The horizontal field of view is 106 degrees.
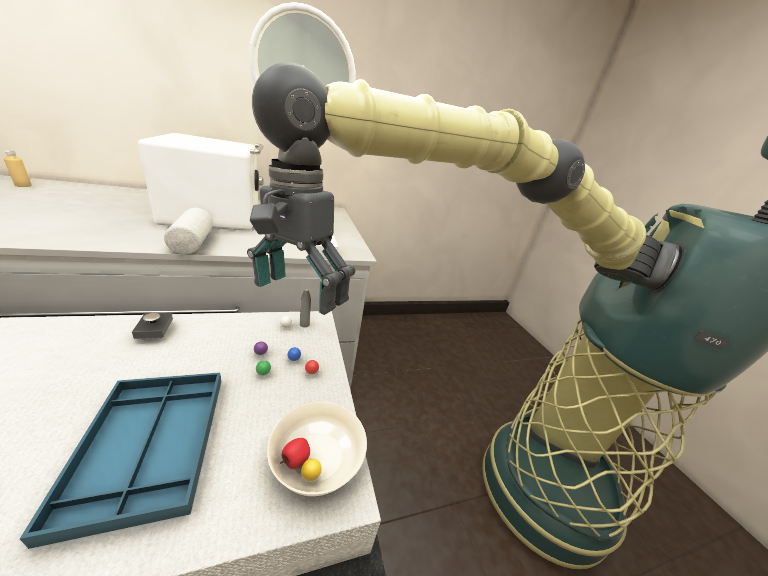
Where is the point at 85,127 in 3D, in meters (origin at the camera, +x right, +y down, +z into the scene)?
(-1.482, -0.797, 1.447)

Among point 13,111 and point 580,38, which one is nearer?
point 13,111

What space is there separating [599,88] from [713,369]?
7.215 feet

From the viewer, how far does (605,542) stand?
1.09 meters

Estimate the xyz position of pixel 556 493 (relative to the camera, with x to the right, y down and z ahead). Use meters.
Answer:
(0.702, 0.836, 1.186)

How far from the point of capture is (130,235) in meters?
1.11

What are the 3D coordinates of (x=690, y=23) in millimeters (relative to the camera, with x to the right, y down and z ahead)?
(1695, -1463, 1612)

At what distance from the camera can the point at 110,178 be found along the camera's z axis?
157.4 centimetres

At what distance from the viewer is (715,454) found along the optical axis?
151.1 cm

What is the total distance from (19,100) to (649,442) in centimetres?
378.6

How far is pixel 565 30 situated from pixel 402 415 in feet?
8.45

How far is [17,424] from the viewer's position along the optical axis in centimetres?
50.2

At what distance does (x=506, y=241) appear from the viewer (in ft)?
8.38

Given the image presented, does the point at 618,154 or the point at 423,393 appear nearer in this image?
the point at 423,393

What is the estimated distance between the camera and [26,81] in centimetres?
131.8

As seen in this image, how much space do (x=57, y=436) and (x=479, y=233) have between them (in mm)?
2465

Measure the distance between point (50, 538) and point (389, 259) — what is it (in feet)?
6.79

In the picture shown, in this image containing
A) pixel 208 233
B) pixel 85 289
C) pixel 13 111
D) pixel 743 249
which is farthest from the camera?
pixel 13 111

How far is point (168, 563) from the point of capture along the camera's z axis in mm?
386

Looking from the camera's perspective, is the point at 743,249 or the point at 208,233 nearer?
the point at 743,249

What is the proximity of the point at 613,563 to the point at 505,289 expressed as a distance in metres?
2.01

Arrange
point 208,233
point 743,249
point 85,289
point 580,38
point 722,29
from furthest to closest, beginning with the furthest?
point 580,38
point 722,29
point 208,233
point 85,289
point 743,249

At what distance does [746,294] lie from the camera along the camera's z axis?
68.3cm
